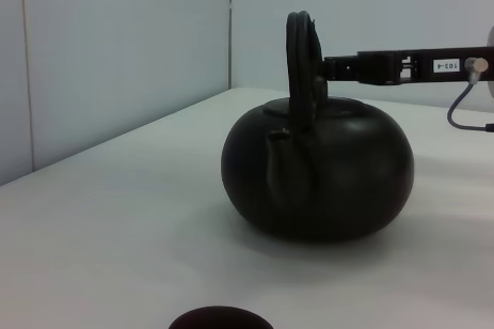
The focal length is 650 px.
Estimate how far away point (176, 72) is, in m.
0.843
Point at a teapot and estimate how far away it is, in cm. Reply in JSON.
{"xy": [319, 171], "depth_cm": 41.7}
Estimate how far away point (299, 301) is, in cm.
38.9
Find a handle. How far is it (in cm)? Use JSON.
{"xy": [299, 52], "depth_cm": 42.2}
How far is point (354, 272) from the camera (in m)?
0.420
